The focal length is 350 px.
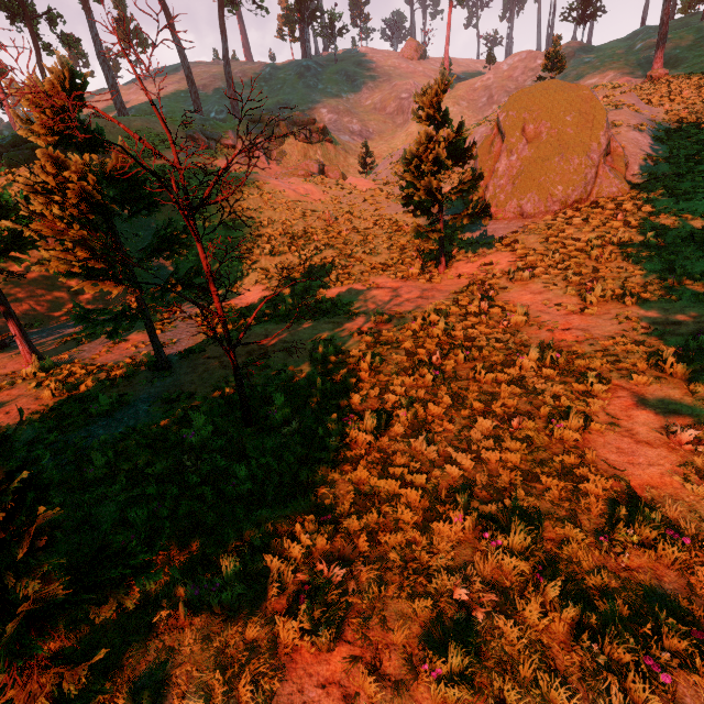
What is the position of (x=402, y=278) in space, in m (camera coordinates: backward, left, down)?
(-13.84, -1.97, -2.88)

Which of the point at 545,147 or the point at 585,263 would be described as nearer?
the point at 585,263

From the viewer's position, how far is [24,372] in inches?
376

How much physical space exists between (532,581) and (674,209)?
13.5 metres

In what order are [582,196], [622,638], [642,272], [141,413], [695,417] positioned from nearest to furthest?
[622,638], [695,417], [141,413], [642,272], [582,196]

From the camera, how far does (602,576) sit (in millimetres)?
3811

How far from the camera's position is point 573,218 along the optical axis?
42.4 feet

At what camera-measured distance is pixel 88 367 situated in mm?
9477

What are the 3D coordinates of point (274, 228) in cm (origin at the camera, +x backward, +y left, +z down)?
(-1828, 403, -643)

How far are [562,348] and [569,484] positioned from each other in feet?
12.7

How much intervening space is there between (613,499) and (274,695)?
4.43 m

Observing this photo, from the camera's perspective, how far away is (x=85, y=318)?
677 cm

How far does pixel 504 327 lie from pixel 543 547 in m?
6.00

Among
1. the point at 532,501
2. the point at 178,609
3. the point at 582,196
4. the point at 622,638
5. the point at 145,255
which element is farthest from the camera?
the point at 582,196

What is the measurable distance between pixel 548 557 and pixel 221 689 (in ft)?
11.8

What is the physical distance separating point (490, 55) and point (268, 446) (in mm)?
69711

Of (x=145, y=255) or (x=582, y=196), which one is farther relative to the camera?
(x=582, y=196)

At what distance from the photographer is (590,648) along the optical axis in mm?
3117

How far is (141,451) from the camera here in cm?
572

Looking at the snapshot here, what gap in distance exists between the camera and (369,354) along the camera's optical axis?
25.3 ft

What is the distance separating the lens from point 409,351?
27.0ft

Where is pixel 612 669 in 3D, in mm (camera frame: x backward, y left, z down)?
(-3186, -2354, 2872)
